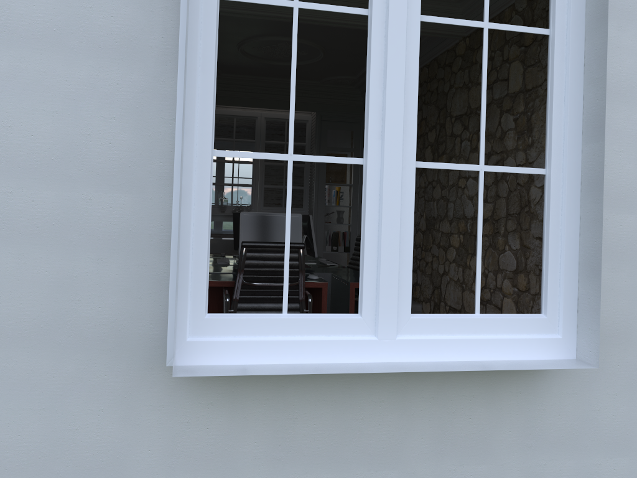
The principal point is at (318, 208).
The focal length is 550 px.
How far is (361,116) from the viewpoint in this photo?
7.78m

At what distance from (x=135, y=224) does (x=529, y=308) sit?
8.88ft

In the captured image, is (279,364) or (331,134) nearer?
(279,364)

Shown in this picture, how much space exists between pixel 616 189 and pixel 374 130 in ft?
3.67

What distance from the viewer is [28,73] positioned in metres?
1.88

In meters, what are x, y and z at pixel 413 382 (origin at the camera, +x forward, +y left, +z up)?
(2.14, -0.37, -0.68)

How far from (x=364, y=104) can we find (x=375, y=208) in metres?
5.90

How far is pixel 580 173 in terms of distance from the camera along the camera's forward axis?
2132 mm

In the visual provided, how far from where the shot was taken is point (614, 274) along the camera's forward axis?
231 cm

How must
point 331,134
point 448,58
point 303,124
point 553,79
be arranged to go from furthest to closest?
point 331,134
point 303,124
point 448,58
point 553,79

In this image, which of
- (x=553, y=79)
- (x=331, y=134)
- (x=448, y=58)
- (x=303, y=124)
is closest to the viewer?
(x=553, y=79)

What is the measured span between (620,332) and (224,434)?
5.47ft

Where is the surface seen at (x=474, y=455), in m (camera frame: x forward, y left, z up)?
(2.18, -0.62, -0.98)

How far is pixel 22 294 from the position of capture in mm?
1873

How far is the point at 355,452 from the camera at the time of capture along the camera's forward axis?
2.09 m

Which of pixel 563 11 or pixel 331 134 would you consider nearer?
pixel 563 11

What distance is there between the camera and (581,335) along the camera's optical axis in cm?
210

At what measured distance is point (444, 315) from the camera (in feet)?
6.73

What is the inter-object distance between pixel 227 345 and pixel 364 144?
0.85 m

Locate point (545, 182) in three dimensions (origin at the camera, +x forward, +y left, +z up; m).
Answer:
(2.15, -0.89, 0.10)

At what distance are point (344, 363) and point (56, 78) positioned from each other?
140cm

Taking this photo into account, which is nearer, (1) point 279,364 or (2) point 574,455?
(1) point 279,364

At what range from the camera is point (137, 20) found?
195 centimetres
